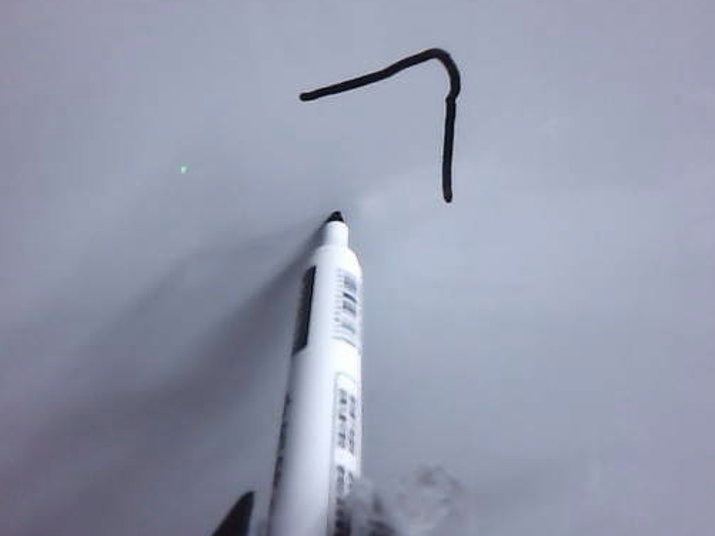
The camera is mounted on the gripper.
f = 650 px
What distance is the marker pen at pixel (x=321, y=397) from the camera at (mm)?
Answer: 125
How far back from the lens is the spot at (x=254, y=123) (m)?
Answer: 0.176
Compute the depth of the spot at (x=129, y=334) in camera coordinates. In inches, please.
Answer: 8.5
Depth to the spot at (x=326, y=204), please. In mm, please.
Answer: 182
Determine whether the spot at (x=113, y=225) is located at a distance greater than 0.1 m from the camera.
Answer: Yes
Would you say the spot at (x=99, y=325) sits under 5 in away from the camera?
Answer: No
